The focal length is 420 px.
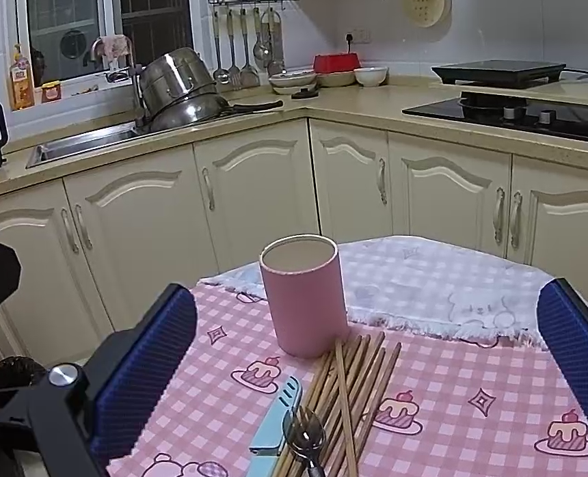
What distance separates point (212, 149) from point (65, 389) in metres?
1.299

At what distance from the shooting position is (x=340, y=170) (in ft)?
4.583

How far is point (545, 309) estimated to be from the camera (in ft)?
0.331

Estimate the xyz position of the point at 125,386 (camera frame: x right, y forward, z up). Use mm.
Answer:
(-37, 82, -33)

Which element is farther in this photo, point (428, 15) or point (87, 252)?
point (428, 15)

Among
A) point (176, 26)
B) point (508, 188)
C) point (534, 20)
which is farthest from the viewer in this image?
point (176, 26)

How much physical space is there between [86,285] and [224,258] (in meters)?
0.493

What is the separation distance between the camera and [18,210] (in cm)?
104.8

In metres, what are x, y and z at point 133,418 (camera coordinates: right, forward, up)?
(-0.037, 0.084, -0.041)

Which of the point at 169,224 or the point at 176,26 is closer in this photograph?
the point at 169,224

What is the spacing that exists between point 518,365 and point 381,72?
165.3 cm

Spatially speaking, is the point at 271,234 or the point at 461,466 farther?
the point at 271,234

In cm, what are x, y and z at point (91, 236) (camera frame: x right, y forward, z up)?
(-62.2, 119.3, -1.6)

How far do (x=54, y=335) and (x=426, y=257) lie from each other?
1.225 m

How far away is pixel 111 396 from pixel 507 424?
341 millimetres

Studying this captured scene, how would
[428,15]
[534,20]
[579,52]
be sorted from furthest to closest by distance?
[428,15], [534,20], [579,52]

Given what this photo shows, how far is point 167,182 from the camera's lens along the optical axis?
50.13 inches

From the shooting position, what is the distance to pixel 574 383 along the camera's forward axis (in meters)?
0.082

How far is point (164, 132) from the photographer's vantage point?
4.157 ft

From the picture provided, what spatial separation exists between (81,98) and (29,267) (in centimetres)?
79.1

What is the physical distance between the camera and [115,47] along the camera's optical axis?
1.361 meters

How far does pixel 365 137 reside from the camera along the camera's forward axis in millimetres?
1225

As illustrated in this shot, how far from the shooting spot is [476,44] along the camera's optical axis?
134.6 cm
